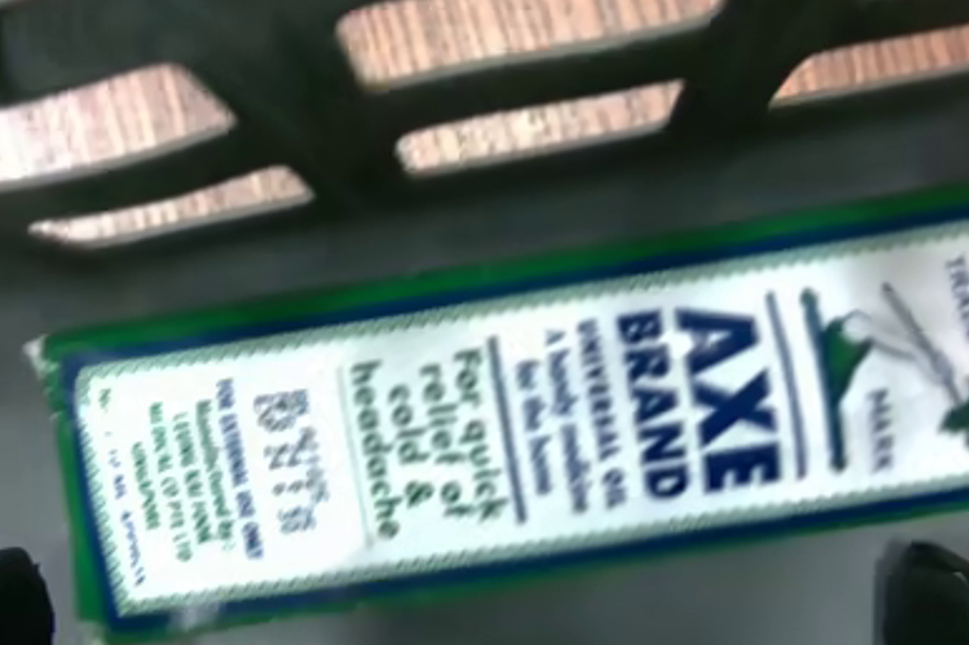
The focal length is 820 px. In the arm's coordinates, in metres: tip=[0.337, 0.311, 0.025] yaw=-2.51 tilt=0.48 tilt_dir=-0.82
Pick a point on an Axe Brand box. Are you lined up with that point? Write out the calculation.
Axe Brand box: pixel (573, 415)
Going straight down, the gripper lands at: (469, 574)
Gap right in the picture: about 0.011 m
Gap up in the picture: about 0.023 m
Picture right, in the arm's axes = (cos(yaw), sin(yaw)) = (cos(-2.51), sin(-2.51)) = (-0.807, -0.590)
Picture up, in the arm's axes = (-sin(yaw), cos(yaw)) = (0.590, -0.807)
Move = gap right * picture right + gap up * picture up = 0.011 * (-0.807, -0.590) + 0.023 * (0.590, -0.807) = (0.005, -0.025) m
Target = tip + move = (0.337, 0.311) + (0.005, -0.025) = (0.342, 0.286) m
Length of the move = sqrt(0.005^2 + (-0.025)^2) = 0.025 m
Lined up (within 0.02 m)? 0.025 >= 0.02, so no
